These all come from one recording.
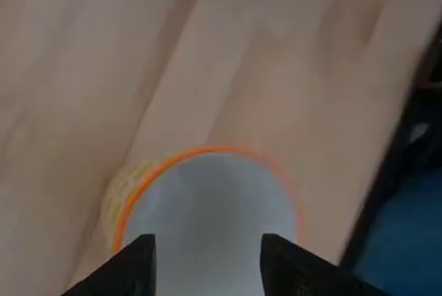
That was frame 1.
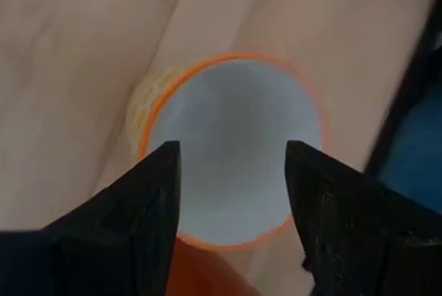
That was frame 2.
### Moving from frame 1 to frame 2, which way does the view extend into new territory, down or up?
down

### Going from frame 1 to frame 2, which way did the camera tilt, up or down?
down

